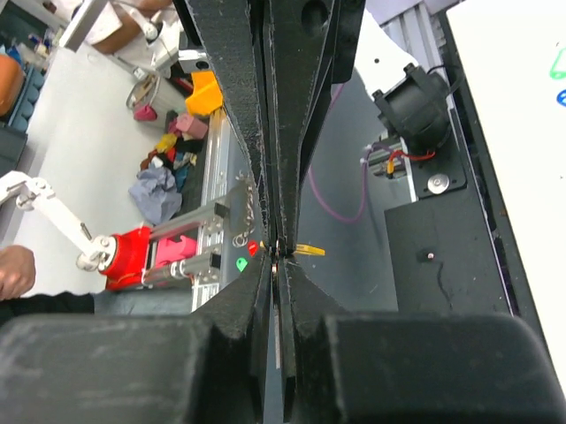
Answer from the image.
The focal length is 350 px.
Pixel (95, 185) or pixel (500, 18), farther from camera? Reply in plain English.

Measured from the camera, the farther of pixel (95, 185) and pixel (500, 18) is pixel (95, 185).

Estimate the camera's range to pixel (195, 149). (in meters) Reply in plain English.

Looking through the camera, pixel (195, 149) is about 2.53 meters away.

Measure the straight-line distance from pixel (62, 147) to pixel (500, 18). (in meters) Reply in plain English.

The distance separating pixel (62, 147) and pixel (500, 18) is roughly 2.29 meters.

